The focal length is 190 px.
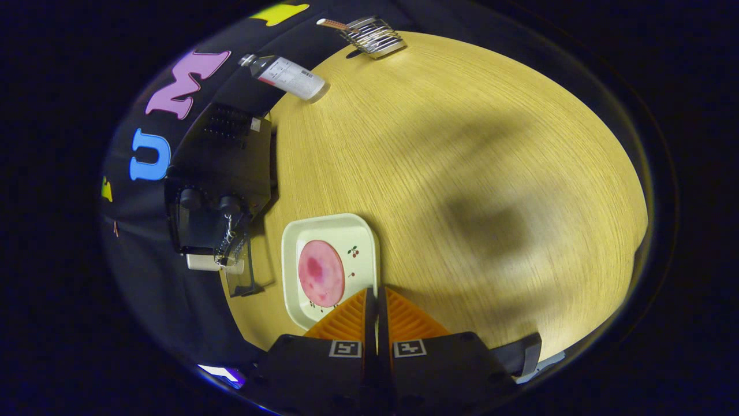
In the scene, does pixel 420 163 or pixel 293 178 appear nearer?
pixel 420 163

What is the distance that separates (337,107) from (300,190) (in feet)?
0.493

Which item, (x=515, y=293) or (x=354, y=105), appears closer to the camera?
(x=515, y=293)

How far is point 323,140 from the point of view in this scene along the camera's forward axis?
0.235 metres

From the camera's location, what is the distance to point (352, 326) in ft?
0.294

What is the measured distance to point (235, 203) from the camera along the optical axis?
0.214 meters

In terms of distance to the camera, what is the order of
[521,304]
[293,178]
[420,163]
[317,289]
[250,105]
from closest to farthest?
1. [521,304]
2. [420,163]
3. [317,289]
4. [293,178]
5. [250,105]

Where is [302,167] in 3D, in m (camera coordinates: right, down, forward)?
(-0.105, -0.079, 0.252)

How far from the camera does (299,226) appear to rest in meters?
0.211

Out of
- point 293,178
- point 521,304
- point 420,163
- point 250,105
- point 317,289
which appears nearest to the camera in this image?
point 521,304

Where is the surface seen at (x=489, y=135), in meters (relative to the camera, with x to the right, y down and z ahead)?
(0.092, -0.074, 0.118)

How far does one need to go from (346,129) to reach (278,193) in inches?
6.52

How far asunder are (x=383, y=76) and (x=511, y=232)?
0.262 metres

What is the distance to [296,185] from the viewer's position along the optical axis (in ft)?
0.831

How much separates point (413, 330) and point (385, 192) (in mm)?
128

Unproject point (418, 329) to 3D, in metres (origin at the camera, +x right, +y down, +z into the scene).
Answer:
(0.024, 0.071, 0.083)

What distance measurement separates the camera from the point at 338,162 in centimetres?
20.9

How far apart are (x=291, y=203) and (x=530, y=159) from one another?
28.5 centimetres

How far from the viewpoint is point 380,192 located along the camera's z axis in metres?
0.170

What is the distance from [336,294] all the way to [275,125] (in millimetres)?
452

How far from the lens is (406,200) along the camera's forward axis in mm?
155

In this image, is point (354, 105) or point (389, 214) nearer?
point (389, 214)

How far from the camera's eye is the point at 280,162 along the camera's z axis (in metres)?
0.298
